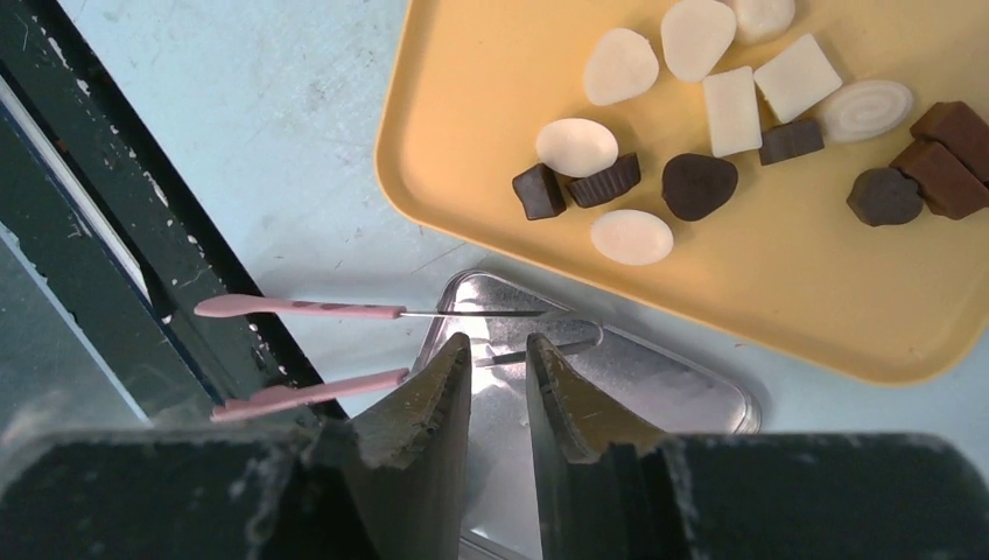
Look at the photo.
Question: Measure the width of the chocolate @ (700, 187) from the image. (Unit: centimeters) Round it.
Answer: Probably around 3 centimeters.

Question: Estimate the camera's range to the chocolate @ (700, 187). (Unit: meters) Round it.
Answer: Close to 0.23 meters.

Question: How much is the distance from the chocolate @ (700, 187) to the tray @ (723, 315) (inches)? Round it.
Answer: Around 3 inches.

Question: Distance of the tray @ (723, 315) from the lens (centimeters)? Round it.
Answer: That's 26 centimeters.

